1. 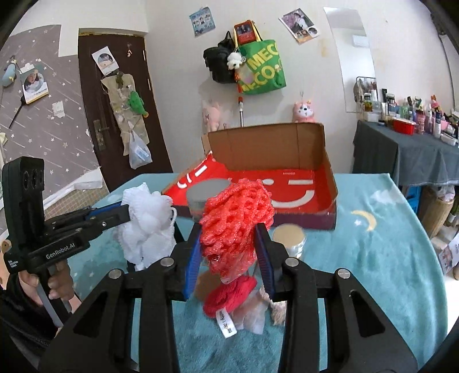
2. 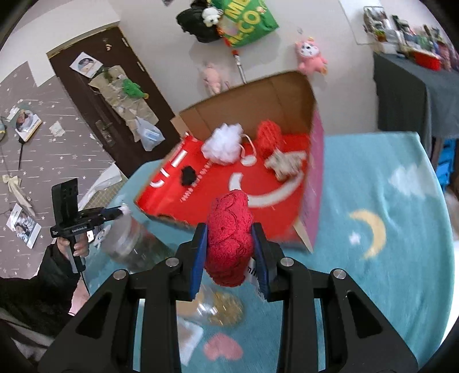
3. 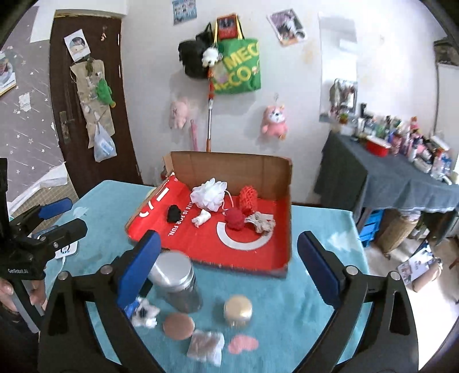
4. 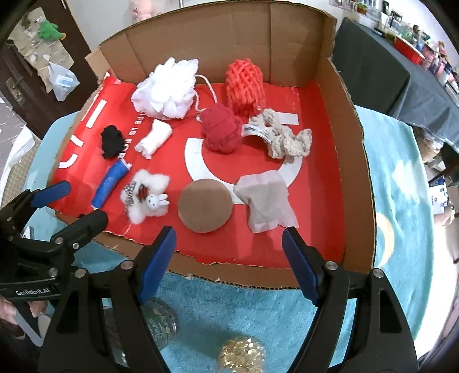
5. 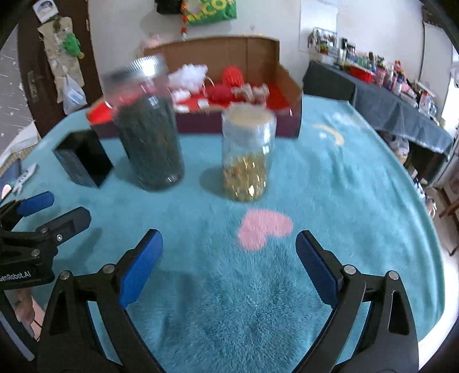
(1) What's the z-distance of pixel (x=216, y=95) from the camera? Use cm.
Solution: 31.7 centimeters
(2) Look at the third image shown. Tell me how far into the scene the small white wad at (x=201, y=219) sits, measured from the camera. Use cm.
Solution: 42.7 centimeters
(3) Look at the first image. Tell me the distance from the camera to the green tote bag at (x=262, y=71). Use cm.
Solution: 97.1 centimeters
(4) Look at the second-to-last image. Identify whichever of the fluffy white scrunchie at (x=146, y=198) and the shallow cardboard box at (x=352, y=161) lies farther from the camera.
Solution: the fluffy white scrunchie
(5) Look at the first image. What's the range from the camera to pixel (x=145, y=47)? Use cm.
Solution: 135.9 centimeters
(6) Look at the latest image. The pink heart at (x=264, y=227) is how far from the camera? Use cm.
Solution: 14.6 centimeters
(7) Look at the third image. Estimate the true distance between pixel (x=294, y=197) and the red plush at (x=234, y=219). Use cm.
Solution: 123.5 centimeters
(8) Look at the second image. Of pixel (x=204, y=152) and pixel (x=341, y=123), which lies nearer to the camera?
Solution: pixel (x=204, y=152)
